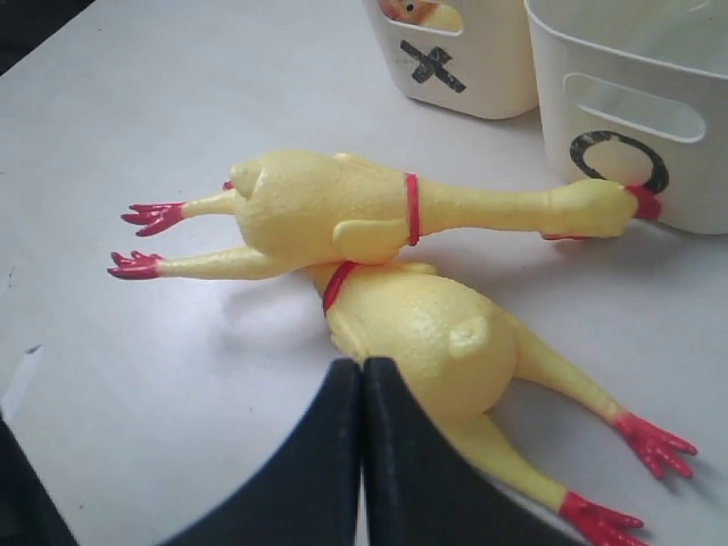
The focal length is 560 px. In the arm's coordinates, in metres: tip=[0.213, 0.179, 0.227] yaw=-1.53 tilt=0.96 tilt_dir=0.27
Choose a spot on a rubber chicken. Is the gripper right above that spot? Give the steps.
Rubber chicken: pixel (458, 349)
Going straight down, the gripper lands at: (483, 533)
Offset right in the picture ~ 0.003 m
Offset up in the picture ~ 0.080 m
Picture right, in the arm's axes = (cos(yaw), sin(yaw)) = (cos(-1.53), sin(-1.53)) = (0.041, -0.999)
Picture up, in the arm's axes = (-sin(yaw), cos(yaw)) = (0.999, 0.041)
Move = offset right * picture right + offset up * picture up = 0.003 * (0.041, -0.999) + 0.080 * (0.999, 0.041) = (0.080, 0.000) m
Goal = tip + move = (0.213, 0.179) + (0.080, 0.000) = (0.293, 0.179) m
Length of the move = sqrt(0.080**2 + 0.000**2) = 0.080 m
Lined up (within 0.02 m)? 0.080 >= 0.02, so no
